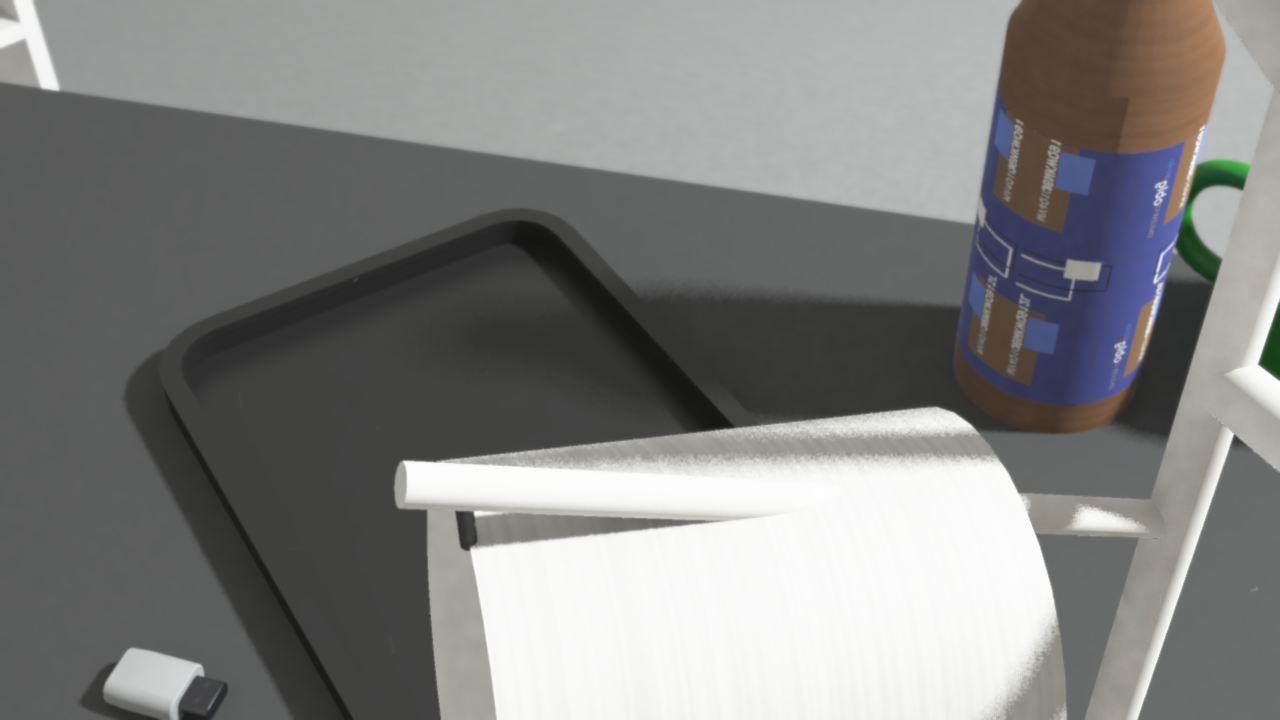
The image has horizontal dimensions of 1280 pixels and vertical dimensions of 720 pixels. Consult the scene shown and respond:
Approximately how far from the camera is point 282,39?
2.503 m

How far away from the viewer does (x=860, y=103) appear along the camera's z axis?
2353 millimetres

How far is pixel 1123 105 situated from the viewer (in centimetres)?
48.8

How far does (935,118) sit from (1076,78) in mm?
1876

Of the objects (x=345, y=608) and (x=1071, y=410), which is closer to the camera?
(x=345, y=608)

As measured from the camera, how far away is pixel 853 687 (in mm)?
229

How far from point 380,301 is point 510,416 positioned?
85 millimetres

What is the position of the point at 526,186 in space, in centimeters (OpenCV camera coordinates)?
(-4.9, -7.5, 69.7)

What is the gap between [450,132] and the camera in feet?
7.595

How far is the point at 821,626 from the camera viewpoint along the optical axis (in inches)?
9.05

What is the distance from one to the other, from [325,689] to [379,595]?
37 millimetres

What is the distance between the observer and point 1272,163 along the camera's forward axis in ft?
0.714

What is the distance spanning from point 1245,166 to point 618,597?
437 millimetres

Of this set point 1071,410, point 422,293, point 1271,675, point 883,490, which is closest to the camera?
point 883,490

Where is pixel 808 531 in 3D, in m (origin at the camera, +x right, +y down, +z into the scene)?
(0.025, 0.025, 0.237)

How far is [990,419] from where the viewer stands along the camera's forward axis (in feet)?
1.936

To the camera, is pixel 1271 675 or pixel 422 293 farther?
pixel 422 293

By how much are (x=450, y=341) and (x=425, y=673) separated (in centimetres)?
15.5

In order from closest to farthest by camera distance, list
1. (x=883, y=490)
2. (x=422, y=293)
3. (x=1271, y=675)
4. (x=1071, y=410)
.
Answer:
(x=883, y=490)
(x=1271, y=675)
(x=1071, y=410)
(x=422, y=293)

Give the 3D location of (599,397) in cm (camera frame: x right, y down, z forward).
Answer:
(-1.5, 1.4, 59.7)

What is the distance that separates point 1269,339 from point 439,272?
12.42 inches

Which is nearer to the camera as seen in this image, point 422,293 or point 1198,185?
point 1198,185

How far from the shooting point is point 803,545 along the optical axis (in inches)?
9.26
